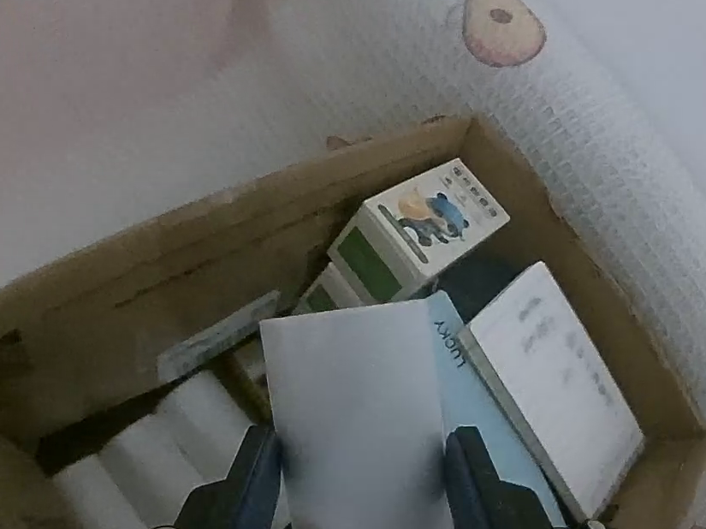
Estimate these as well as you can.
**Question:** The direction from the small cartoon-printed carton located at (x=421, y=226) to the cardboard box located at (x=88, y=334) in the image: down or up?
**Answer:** down

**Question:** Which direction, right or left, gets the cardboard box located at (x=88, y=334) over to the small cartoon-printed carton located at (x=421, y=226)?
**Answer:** right

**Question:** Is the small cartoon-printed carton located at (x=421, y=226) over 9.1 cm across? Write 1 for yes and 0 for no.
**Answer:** 0

